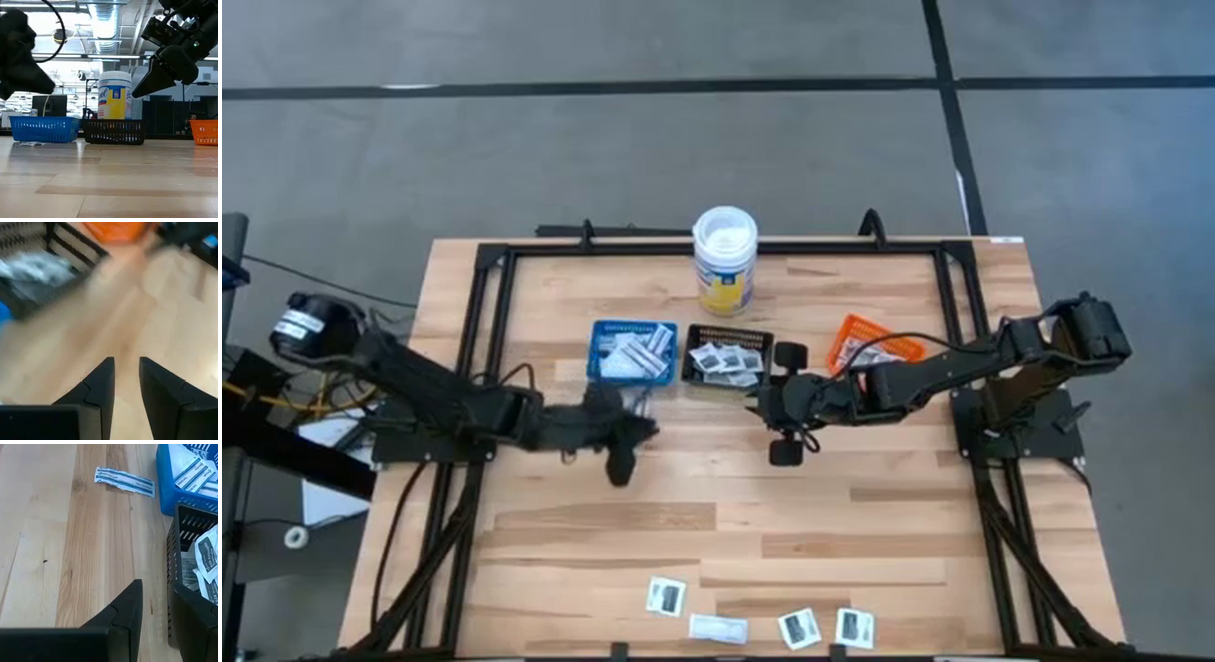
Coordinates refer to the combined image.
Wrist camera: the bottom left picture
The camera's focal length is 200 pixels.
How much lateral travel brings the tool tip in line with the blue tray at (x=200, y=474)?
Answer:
right: 3.0 inches
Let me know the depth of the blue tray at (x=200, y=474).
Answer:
10.7 inches
